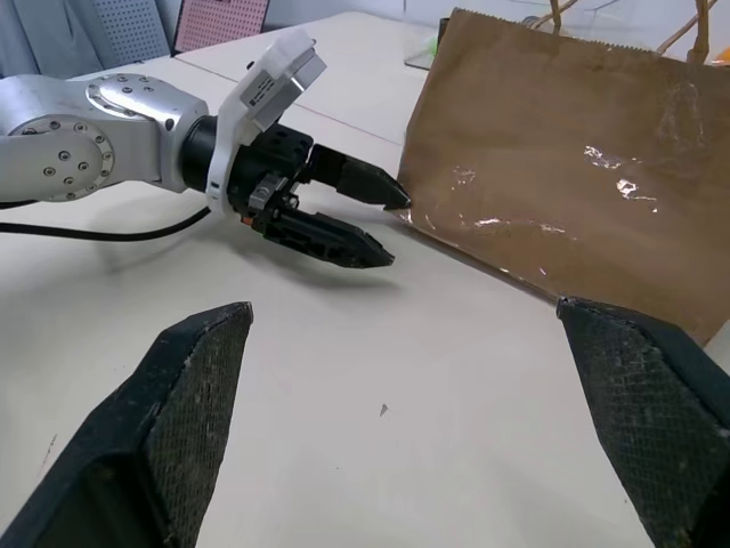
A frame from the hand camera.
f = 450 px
Find the distance between point 268,183 and the camera.
A: 17 cm B: 25 cm

B: 25 cm

Does point 708,66 fall at a range of less than 10 cm from the camera?
A: No B: Yes

A: No

Less than 40 cm between the lens and point 383,481?
A: Yes B: No

A: Yes

